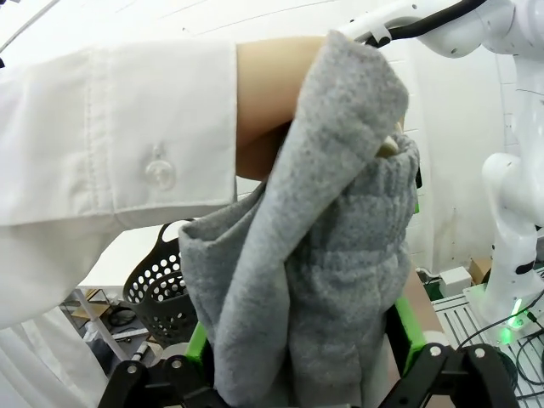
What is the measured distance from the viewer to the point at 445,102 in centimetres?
133.2

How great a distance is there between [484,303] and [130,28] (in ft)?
6.742

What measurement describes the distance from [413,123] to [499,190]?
101.5 cm

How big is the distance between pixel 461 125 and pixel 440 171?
0.900ft

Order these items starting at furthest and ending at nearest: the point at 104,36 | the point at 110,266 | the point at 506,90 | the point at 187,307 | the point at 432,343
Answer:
the point at 104,36
the point at 506,90
the point at 110,266
the point at 187,307
the point at 432,343

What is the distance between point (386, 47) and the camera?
1319 mm

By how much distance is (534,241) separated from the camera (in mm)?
480

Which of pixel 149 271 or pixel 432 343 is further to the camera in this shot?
pixel 149 271

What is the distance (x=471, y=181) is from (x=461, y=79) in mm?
555

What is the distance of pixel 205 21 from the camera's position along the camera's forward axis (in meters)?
1.440

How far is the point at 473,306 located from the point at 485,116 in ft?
3.896

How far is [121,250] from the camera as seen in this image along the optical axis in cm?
120.4

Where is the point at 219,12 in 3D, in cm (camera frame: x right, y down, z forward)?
(-27.7, -105.9, 141.5)

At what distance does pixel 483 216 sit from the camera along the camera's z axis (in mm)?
1482

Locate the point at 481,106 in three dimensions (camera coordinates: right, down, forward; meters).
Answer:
(1.123, -0.540, 1.303)

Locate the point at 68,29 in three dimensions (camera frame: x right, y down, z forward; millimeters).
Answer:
(-1312, -1156, 1431)

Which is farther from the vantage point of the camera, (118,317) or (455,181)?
(118,317)

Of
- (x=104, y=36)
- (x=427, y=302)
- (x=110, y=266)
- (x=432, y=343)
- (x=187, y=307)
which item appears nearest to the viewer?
(x=432, y=343)

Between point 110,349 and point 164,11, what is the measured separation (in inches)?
86.25

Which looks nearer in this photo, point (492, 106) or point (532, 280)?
point (532, 280)

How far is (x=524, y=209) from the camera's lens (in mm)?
441

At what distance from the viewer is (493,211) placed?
54.6 cm

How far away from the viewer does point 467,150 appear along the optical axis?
1.388 m
